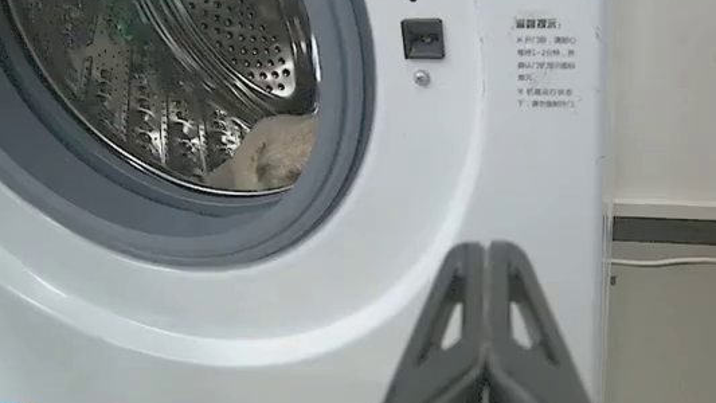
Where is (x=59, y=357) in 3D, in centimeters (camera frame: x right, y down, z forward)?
(-25.2, 13.5, 60.3)

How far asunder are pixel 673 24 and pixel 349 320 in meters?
0.588

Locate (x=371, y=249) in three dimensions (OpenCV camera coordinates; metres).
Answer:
(0.009, 0.032, 0.442)

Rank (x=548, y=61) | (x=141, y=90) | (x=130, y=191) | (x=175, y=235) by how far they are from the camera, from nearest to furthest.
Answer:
(x=548, y=61) → (x=175, y=235) → (x=130, y=191) → (x=141, y=90)

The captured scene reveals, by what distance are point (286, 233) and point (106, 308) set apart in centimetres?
20.0

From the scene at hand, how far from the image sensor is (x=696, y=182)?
2.822 ft

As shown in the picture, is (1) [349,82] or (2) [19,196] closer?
(1) [349,82]

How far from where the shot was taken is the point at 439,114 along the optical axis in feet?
1.222

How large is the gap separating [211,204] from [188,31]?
280 mm

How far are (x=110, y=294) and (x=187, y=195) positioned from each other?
0.099 meters

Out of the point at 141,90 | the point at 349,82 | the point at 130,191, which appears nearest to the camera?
the point at 349,82

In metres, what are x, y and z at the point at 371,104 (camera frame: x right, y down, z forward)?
(0.008, -0.057, 0.394)

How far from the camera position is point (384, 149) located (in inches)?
15.78

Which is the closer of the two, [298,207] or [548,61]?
[548,61]

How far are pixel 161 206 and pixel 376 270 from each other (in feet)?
0.676

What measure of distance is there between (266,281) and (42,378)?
0.272 metres

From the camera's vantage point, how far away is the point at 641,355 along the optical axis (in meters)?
0.752

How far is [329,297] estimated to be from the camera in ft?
1.568

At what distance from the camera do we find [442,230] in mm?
404

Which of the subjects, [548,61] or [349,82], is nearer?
[548,61]

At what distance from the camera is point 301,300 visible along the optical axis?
49.0 cm

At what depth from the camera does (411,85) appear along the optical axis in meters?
0.372

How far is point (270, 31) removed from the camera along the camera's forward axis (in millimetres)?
808
